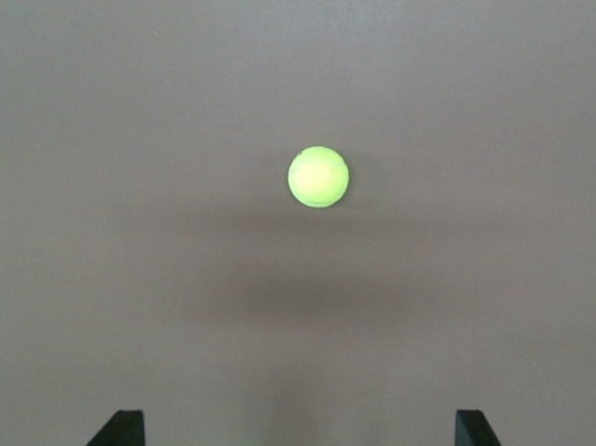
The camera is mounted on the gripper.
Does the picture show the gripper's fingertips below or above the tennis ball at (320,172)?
below

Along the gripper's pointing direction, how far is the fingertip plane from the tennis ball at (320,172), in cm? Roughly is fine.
around 40 centimeters

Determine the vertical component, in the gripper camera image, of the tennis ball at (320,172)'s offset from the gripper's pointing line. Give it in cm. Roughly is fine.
up: 8 centimeters

